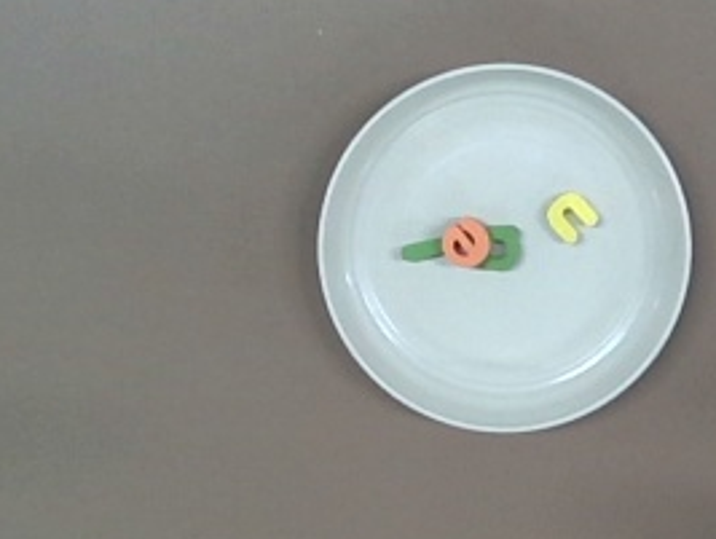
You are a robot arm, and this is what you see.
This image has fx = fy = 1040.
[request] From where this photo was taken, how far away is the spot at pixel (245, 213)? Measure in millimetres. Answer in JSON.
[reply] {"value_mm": 598}
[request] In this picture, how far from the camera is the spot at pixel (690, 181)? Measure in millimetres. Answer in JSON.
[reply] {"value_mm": 548}
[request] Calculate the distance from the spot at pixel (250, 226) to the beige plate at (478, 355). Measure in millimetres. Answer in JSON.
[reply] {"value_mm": 146}
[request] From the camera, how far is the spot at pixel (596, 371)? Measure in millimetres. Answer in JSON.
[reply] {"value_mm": 561}
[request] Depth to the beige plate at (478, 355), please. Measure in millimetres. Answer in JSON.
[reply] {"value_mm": 579}
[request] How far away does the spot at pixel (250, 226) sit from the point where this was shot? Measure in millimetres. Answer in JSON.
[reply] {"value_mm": 599}
